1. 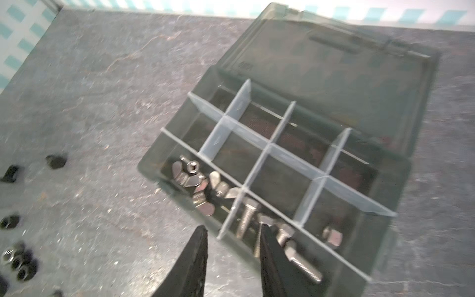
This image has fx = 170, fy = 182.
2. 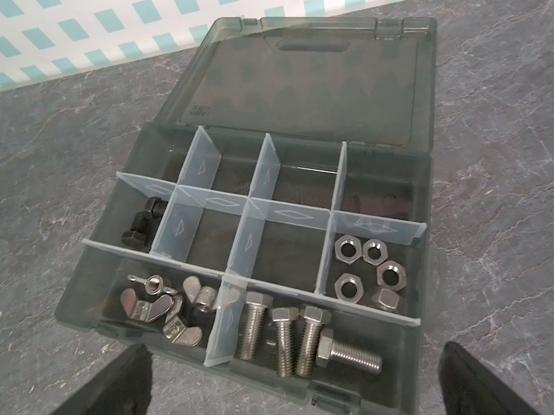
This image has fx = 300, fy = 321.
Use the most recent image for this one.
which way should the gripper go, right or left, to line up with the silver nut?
Right
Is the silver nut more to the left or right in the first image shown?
Right
